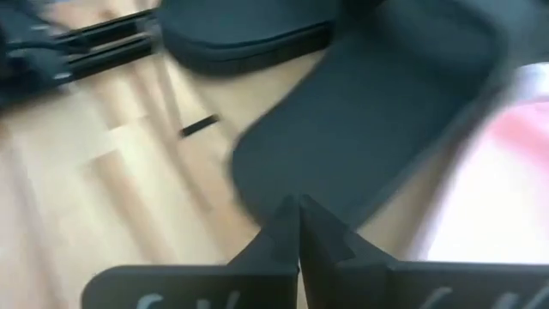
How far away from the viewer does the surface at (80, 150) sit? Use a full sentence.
The surface at (80, 150) has a depth from the camera of 316 mm.
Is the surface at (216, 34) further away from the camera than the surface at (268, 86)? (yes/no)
No
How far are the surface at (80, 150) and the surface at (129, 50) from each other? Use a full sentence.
The distance from the surface at (80, 150) to the surface at (129, 50) is 158 mm.
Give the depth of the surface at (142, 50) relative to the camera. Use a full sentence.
The scene depth at the surface at (142, 50) is 396 mm.
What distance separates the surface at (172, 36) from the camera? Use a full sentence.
Seen from the camera, the surface at (172, 36) lies at a depth of 194 mm.
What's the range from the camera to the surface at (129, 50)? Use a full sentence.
The distance from the camera to the surface at (129, 50) comes out to 385 mm.
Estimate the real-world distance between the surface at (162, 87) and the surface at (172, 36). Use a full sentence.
Measured point to point, the surface at (162, 87) and the surface at (172, 36) are 197 mm apart.
